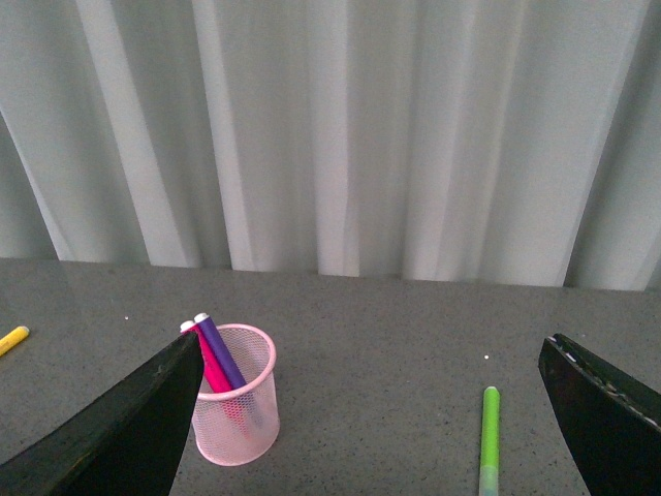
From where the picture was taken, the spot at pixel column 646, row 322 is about 53.7 cm away.
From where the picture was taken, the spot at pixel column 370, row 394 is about 44.4 cm away.
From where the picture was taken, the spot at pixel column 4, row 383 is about 46.2 cm away.
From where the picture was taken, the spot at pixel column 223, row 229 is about 69.6 cm away.
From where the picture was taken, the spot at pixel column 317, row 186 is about 59.8 cm away.
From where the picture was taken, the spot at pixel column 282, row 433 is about 40.2 cm away.
